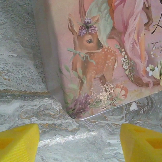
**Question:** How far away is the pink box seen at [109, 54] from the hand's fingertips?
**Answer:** About 72 mm

